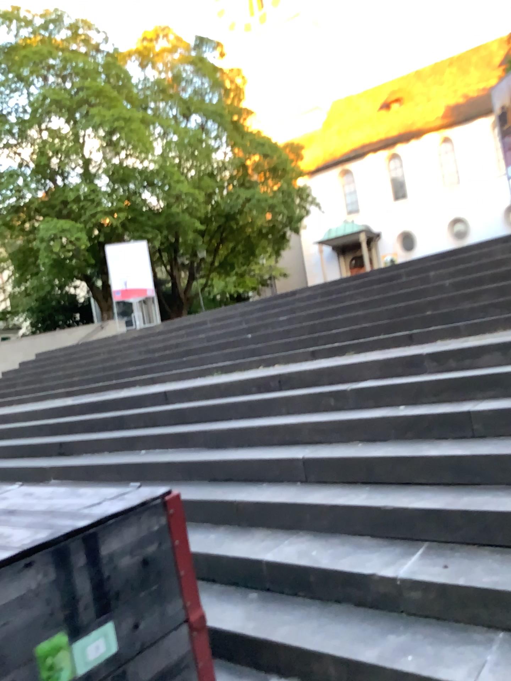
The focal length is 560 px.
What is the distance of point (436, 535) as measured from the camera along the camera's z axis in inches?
93.0

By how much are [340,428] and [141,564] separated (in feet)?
6.22

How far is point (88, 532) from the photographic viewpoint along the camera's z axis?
5.13ft

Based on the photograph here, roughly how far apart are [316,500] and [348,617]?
2.41 ft

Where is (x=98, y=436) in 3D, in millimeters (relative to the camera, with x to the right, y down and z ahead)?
(-1354, 897, 4887)

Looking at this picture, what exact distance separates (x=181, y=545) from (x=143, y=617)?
0.24 meters

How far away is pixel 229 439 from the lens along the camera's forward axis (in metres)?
3.82

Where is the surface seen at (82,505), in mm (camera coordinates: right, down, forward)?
(-548, 551, 1795)

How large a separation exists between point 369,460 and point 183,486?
4.10 ft

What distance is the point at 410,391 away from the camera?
344cm

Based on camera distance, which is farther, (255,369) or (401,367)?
(255,369)

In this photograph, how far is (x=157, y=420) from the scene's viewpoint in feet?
15.5

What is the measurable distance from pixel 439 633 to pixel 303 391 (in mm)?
2260

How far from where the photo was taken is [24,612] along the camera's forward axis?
140 centimetres

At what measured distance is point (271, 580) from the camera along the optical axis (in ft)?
8.28

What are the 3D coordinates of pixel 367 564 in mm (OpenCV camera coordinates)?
(460, 940, 2289)

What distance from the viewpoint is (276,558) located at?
2.55m

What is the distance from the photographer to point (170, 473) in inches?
153

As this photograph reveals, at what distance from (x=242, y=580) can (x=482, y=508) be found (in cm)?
113
